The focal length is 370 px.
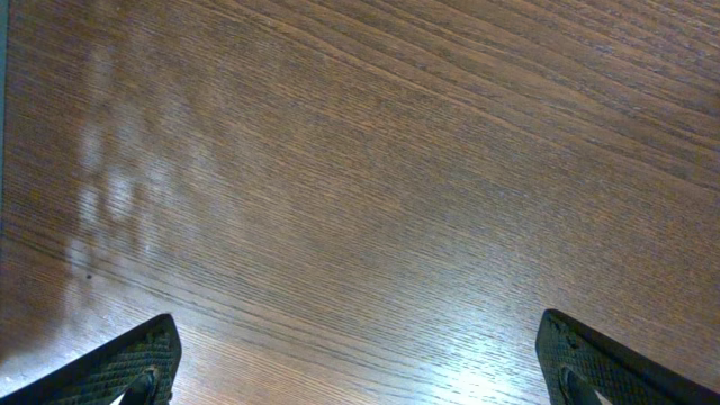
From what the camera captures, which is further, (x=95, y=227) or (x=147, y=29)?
(x=95, y=227)

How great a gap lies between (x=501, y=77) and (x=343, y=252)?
111 millimetres

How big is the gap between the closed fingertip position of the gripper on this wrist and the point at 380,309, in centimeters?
10.8

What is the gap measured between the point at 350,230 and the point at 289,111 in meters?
0.065

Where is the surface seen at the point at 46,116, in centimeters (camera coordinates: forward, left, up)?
(18.8, 16.4, 4.5)

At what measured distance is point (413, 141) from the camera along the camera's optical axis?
0.166 m

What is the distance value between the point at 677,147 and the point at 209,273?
235mm

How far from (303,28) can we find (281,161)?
0.199 ft

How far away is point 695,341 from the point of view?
180 millimetres

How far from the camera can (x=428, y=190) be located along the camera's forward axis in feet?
0.568

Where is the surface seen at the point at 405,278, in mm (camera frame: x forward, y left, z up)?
(191, -23, -39)

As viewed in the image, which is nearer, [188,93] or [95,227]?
[188,93]

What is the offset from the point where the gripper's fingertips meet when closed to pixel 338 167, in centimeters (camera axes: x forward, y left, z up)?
(8.0, 1.0, 5.1)

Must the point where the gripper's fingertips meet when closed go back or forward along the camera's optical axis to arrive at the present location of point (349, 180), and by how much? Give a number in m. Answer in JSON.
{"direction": "forward", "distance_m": 0.082}

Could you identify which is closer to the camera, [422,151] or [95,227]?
[422,151]

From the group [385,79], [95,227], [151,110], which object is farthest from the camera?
[95,227]

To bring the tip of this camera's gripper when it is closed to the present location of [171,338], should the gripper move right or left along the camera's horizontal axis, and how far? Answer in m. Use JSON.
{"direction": "left", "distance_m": 0.047}

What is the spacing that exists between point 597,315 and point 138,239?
0.250 metres

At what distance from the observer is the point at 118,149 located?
7.44 inches

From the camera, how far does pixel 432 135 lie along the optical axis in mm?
164

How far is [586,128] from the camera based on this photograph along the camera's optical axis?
0.154m

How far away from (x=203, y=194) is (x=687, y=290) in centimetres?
24.3

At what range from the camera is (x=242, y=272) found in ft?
0.670

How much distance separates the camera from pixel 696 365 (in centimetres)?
18.5

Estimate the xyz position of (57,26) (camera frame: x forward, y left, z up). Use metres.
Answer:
(0.171, 0.144, 0.084)

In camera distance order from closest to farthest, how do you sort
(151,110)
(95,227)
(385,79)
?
(385,79) < (151,110) < (95,227)

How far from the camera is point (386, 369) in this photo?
213 mm
